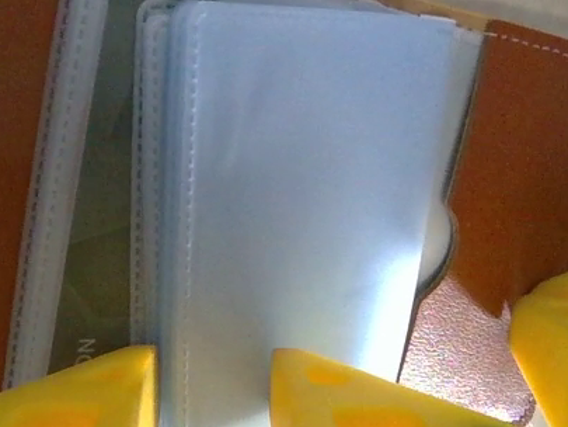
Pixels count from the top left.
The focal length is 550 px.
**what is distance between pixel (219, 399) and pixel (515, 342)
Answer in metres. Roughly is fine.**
0.09 m

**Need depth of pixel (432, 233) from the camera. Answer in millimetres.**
129 mm

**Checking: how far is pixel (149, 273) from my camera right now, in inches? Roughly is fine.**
4 in

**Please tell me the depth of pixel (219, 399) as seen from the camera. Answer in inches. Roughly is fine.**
4 in

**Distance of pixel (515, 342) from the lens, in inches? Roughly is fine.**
6 in

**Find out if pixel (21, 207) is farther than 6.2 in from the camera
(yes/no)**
no

